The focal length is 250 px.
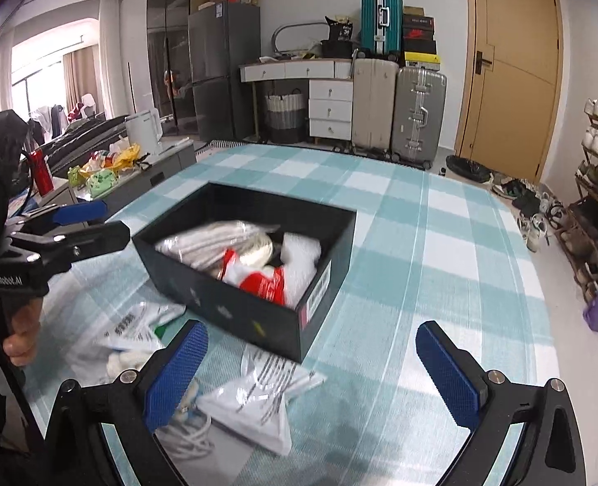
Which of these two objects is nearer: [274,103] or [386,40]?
[386,40]

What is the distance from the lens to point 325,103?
1716mm

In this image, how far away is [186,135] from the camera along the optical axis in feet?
8.615

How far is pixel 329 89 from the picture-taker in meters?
1.634

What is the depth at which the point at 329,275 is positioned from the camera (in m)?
0.186

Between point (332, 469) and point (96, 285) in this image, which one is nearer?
point (332, 469)

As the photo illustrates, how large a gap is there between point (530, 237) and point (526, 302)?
111.1 cm

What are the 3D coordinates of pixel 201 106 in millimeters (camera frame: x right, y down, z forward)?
(-981, -1355, 2122)

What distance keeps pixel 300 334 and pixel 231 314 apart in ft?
0.189

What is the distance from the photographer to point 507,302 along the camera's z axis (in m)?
0.211

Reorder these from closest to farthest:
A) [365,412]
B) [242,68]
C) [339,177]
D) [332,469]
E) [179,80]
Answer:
[332,469], [365,412], [339,177], [242,68], [179,80]

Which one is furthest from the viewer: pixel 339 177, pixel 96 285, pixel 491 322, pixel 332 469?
pixel 339 177

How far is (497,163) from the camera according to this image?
168.5cm

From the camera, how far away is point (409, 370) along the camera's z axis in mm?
172

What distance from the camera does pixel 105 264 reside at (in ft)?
0.925

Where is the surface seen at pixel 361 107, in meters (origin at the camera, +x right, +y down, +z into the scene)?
(0.441, -0.984, 1.610)

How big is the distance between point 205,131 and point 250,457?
2697 millimetres

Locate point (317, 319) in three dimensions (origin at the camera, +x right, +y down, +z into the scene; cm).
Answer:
(1.4, 5.9, 19.0)

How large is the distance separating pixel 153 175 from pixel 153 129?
0.272m

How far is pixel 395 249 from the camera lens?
29.1 cm

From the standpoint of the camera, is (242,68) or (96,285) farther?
(242,68)

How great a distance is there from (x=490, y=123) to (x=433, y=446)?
238.9 centimetres

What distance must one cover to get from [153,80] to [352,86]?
236.5cm
